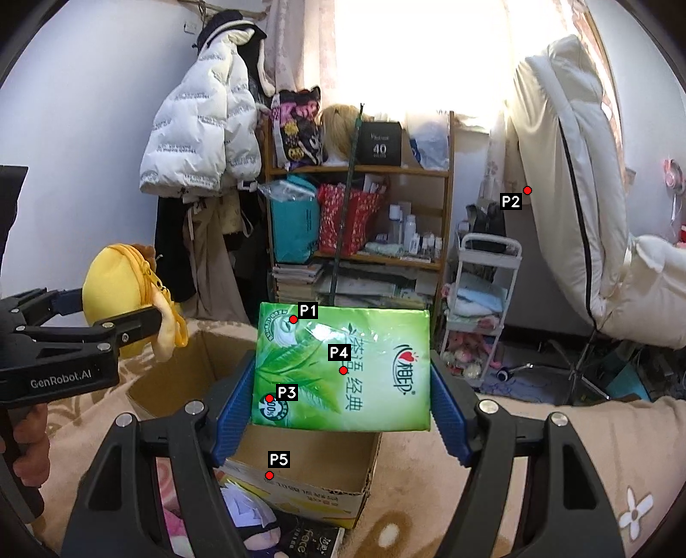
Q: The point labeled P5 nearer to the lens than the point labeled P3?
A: no
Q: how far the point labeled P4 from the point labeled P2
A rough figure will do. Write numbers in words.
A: one hundred seven centimetres
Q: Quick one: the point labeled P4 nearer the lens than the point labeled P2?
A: yes
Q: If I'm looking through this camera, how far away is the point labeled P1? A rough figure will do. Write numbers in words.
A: ten centimetres
